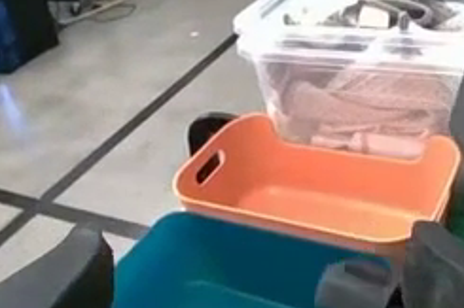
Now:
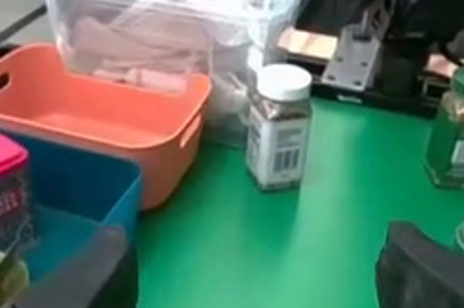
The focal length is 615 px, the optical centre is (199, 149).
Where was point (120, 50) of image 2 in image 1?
[341, 114]
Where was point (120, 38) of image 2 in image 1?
[341, 102]
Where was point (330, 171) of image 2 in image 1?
out of view
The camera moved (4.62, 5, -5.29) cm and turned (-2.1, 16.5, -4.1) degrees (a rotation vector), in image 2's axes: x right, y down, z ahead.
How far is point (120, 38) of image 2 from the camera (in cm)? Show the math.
In image 1: (341, 102)
Lens distortion: small
Without the rotation = (341, 102) rotated by (2.1, -16.5, 4.1) degrees = (165, 84)
Parallax in y = 84 − 38 = 46 px
Pixels from centre = 84 − 149 = -65 px
Depth = (focal length × move down − pixels from centre × move ahead) / parallax = (615 × 5 − (-65) × (-5.29)) / 46 = (3075 − 343.85) / 46 = 2731.15 / 46 = 59.4 cm
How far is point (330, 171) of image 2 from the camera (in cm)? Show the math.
In image 1: out of view, so can't triangulate
Estimated depth ≈ 59.0 cm
